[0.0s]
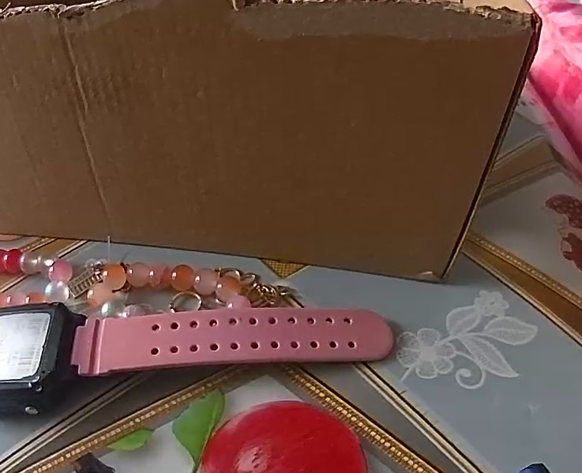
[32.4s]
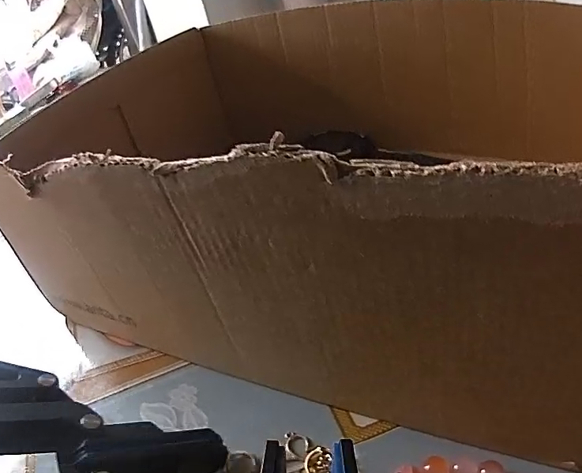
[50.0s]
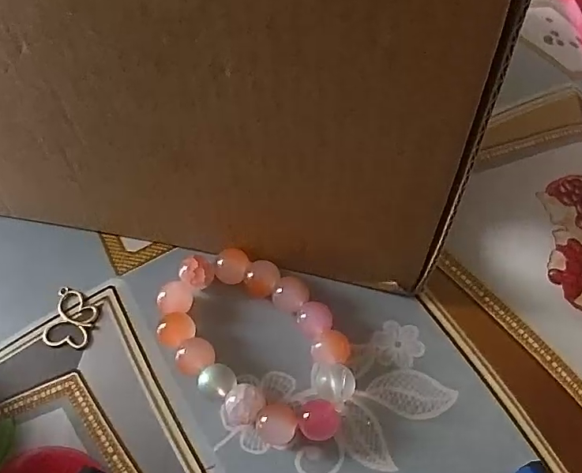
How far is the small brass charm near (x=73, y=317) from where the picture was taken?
Approx. 13.8 centimetres.
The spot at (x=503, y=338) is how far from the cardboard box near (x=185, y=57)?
Approx. 10.9 centimetres.
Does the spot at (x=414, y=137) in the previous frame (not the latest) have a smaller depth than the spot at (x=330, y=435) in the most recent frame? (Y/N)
N.
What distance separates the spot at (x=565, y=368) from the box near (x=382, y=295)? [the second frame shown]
Approx. 5.8 centimetres.
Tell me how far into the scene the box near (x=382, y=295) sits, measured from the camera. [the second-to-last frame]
Approx. 13.6 centimetres.
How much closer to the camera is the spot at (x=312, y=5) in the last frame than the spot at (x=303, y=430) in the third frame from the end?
5.8 centimetres.
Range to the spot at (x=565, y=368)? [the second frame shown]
Approx. 11.8 centimetres.
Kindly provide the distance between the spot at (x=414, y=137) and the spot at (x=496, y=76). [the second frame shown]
Approx. 8.0 centimetres.
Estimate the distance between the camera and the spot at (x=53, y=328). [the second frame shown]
Approx. 29.2 centimetres.
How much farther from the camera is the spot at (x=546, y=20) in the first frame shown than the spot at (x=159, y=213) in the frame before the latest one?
26.2 centimetres.
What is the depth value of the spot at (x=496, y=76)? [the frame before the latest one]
Approx. 29.0 centimetres.
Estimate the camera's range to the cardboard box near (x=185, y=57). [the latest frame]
Approx. 9.0 centimetres.
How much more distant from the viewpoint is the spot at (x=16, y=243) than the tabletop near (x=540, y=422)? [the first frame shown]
Approx. 5.8 centimetres.
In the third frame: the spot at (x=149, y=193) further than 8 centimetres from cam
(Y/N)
Y.
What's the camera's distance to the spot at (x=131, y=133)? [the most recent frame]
Approx. 11.2 centimetres.
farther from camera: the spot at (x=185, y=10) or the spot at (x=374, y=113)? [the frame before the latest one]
The spot at (x=185, y=10).
